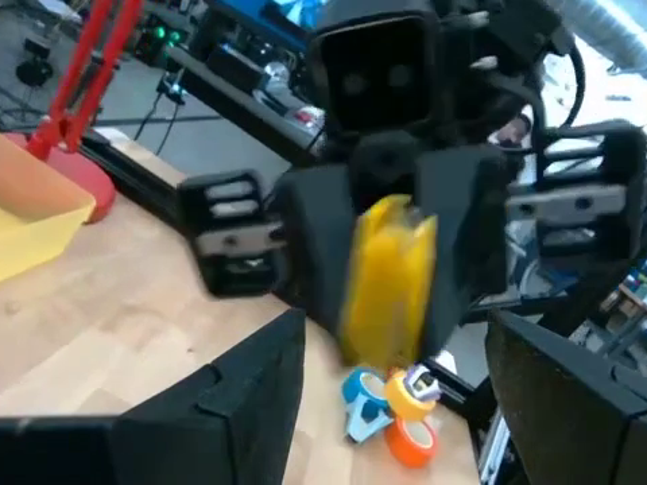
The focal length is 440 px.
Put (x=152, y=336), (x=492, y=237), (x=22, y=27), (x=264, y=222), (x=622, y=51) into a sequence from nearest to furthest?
1. (x=492, y=237)
2. (x=264, y=222)
3. (x=152, y=336)
4. (x=22, y=27)
5. (x=622, y=51)

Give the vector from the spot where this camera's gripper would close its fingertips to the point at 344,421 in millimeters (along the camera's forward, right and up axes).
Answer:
(379, 7, -181)

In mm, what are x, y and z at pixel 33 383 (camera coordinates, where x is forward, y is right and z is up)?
(332, -213, -104)

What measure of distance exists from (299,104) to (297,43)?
0.14m

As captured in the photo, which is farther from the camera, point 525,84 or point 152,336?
point 152,336

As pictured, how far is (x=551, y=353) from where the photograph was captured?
7.5 centimetres

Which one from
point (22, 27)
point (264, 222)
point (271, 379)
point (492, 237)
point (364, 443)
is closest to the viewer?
point (271, 379)

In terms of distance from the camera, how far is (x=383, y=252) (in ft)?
0.32

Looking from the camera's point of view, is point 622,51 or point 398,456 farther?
point 622,51

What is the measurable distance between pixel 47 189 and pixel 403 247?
0.47m

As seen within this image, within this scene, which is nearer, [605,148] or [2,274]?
[605,148]

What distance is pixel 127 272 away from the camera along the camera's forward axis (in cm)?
49.2

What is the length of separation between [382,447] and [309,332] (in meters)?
0.18

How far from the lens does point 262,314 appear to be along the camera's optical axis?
57.4 cm

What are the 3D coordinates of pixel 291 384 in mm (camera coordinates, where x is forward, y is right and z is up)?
(91, -6, -30)

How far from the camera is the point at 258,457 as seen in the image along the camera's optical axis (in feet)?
0.24

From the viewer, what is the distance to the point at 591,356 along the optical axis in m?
0.07

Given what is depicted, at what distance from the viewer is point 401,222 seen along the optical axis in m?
0.10

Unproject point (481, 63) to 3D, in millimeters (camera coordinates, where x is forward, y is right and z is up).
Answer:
(212, 79, 89)

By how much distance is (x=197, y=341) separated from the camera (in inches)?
18.27

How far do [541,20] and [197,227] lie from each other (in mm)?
188

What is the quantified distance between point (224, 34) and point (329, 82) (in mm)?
905

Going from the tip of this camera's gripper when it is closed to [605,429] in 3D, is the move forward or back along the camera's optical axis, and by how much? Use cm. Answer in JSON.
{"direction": "back", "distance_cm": 4.9}

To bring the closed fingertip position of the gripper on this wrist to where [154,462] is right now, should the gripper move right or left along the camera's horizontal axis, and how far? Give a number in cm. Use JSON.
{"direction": "left", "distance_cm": 3.4}

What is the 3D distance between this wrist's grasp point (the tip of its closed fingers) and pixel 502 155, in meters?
0.07

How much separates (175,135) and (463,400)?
3.17m

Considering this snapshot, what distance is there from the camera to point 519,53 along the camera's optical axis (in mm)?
208
